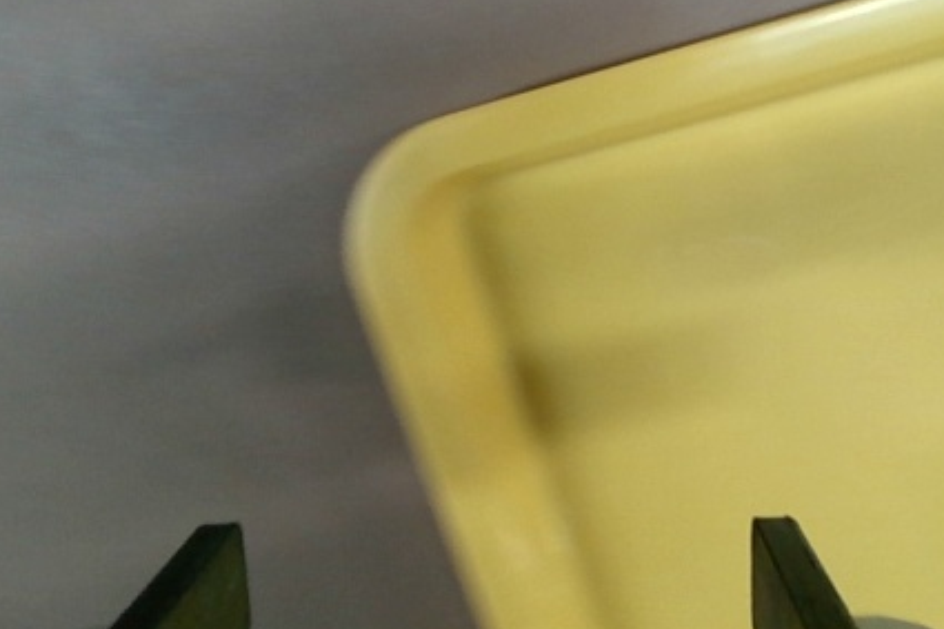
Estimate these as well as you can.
the yellow tray seen at [854, 267] separation from fingertips:
5.2 in
